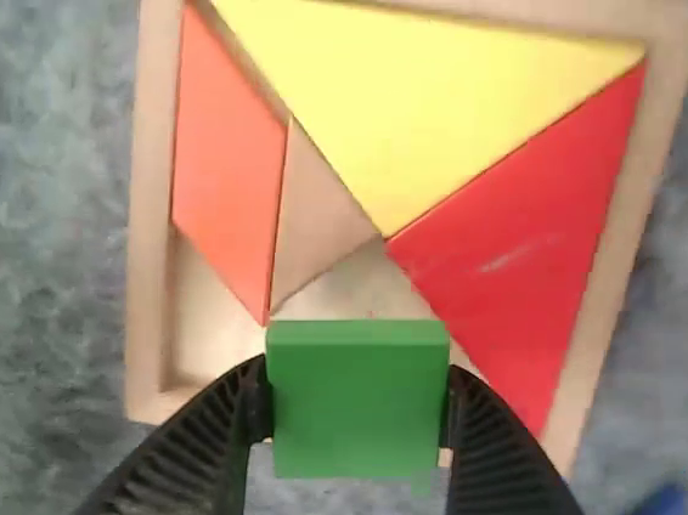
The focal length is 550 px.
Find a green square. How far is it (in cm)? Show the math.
Pixel: (357, 395)
Edge pixels: (272, 398), (447, 398)
Size in the image = 447 − 272 = 175 px
Actual size ≈ 3.8 cm
Depth = focal length × actual size ÷ size in the image = 550 × 3.8 ÷ 175 = 11.9 cm
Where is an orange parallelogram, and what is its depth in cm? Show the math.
Pixel: (231, 182)
Edge pixels: (174, 163), (284, 170)
Size in the image = √((284 − 174)² + (170 − 163)²) = 110 px
Actual size ≈ 2.7 cm
Depth = focal length × actual size ÷ size in the image = 550 × 2.7 ÷ 110 = 13.5 cm
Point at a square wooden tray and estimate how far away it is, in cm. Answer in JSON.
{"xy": [151, 244], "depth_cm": 14.0}
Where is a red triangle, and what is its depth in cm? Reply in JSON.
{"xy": [526, 266], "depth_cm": 13.3}
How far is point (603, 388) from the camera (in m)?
0.151
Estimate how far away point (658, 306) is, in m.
0.144
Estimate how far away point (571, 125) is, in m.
0.125
